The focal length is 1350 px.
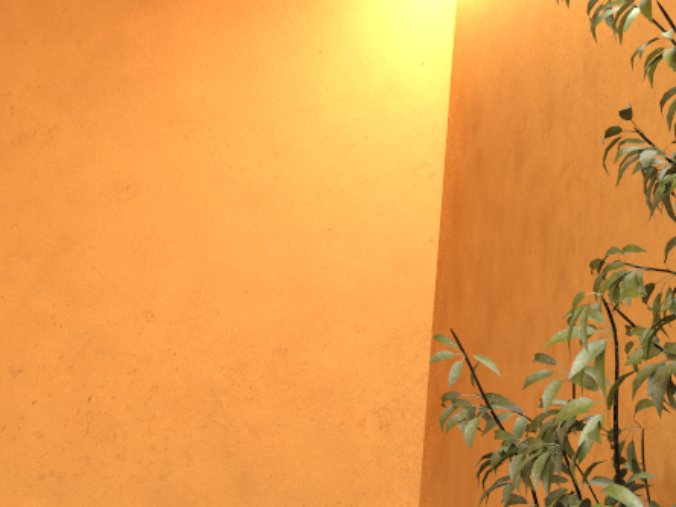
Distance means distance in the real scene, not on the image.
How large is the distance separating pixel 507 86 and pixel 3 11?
6.81 feet

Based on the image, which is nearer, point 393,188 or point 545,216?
point 545,216

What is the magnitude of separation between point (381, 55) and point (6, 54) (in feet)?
5.02

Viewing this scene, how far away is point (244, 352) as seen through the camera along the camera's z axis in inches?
218

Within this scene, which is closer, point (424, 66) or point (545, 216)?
point (545, 216)

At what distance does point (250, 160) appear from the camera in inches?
217

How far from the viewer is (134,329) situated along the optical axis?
5.47m

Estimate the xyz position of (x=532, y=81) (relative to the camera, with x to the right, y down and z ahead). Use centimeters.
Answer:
(63, -56, 443)

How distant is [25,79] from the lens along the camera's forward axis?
538cm

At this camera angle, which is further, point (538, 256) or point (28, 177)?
point (28, 177)

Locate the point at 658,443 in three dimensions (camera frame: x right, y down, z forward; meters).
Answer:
(0.74, 0.44, 3.18)

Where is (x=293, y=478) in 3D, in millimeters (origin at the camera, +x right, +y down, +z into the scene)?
(-187, 928, 5576)

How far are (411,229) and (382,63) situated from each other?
0.70 metres

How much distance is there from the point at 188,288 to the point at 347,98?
102 cm

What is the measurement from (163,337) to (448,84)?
1571 mm

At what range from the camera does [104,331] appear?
5.45 metres

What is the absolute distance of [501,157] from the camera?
15.5 ft

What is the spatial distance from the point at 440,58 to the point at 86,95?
147 cm

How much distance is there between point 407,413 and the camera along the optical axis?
18.5 ft

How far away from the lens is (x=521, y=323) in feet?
14.3

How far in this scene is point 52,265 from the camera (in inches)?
213
